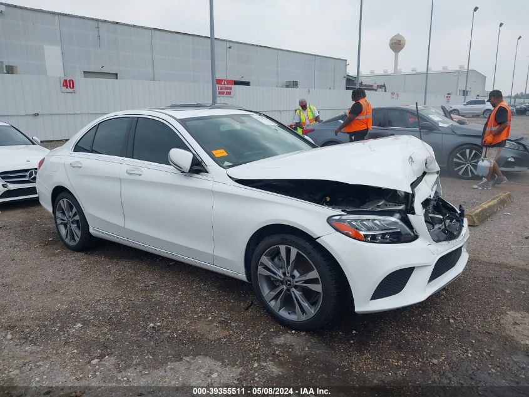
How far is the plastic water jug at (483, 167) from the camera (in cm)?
784.0
